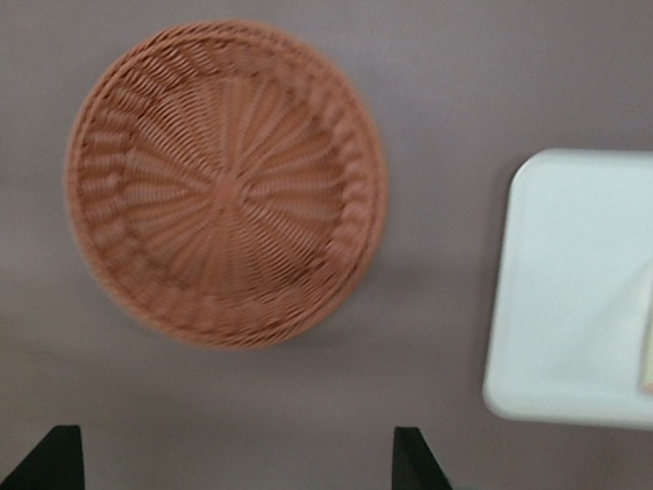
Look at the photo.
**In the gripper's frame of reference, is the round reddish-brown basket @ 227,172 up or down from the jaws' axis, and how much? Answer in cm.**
up 8.2 cm

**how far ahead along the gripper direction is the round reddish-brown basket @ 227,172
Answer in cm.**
about 36.2 cm

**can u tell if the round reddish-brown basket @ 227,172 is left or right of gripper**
left

